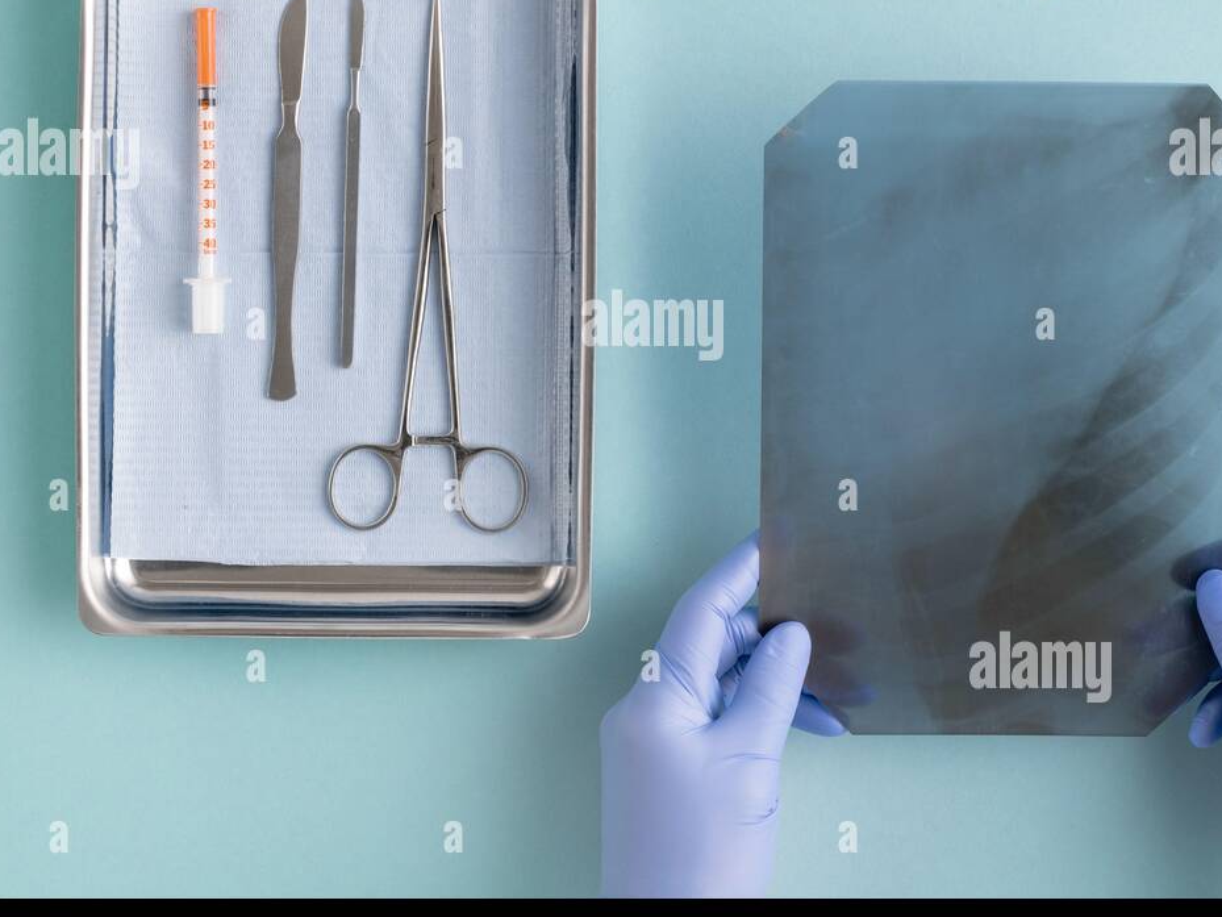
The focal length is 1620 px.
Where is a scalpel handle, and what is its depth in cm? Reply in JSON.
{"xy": [349, 234], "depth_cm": 61.0}
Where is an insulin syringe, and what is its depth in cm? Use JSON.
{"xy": [208, 188], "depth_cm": 61.2}
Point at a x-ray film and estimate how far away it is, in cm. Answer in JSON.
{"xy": [1006, 395], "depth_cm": 60.7}
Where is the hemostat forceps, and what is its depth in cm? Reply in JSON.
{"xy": [413, 349], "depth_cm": 60.9}
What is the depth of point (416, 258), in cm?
61.5
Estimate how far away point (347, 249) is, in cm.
61.0
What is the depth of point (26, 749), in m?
0.642
